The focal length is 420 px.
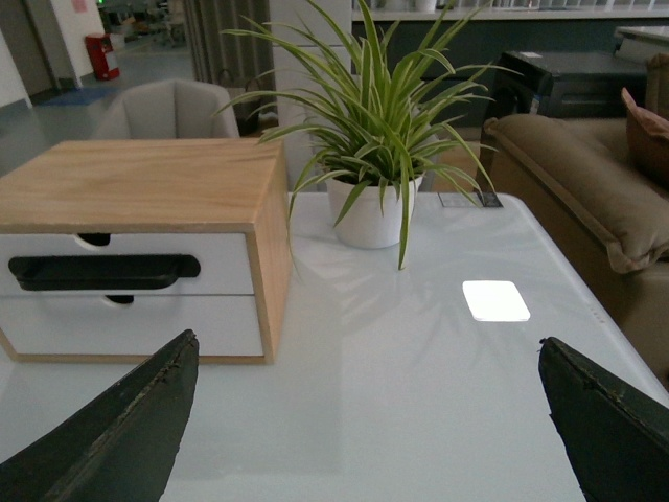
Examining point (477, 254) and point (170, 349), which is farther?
point (477, 254)

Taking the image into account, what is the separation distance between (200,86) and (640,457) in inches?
53.24

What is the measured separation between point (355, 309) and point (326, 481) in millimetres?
268

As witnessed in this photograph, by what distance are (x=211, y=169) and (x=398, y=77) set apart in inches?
11.88

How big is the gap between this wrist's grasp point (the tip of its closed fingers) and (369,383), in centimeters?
44.3

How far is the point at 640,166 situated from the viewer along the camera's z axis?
4.297 feet

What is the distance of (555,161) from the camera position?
1.36 metres

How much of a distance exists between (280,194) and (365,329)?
0.23 metres

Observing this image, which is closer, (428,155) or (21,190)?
(21,190)

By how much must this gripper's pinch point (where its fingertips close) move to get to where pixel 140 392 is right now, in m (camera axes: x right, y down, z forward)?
(-0.043, 0.002, -0.025)

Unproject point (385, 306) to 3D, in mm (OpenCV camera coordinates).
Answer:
(78, 79, 643)

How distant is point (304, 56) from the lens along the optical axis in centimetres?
64.6

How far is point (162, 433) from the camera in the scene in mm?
82

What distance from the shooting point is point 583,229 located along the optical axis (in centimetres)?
115.8

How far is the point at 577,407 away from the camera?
8.5 cm

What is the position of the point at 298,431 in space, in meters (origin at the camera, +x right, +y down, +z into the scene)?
(-0.041, 0.196, 0.463)

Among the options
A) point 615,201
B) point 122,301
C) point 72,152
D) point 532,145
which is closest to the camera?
point 122,301

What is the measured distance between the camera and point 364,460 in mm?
436

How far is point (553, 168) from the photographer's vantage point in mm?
1353

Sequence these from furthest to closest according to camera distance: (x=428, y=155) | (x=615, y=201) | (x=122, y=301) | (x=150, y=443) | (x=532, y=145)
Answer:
1. (x=532, y=145)
2. (x=615, y=201)
3. (x=428, y=155)
4. (x=122, y=301)
5. (x=150, y=443)

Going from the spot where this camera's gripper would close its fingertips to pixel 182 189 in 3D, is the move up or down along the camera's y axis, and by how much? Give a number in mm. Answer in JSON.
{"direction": "up", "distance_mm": 99}

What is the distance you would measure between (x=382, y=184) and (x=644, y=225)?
0.73 meters

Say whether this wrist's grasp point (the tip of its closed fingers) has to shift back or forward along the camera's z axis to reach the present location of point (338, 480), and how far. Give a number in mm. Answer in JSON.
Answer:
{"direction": "forward", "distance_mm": 317}

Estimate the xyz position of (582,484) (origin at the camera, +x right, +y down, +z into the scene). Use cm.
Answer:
(5.2, 4.8, 8.6)

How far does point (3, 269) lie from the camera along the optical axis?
17.79 inches

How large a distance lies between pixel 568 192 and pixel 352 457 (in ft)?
3.72

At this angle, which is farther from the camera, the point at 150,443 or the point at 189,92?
the point at 189,92
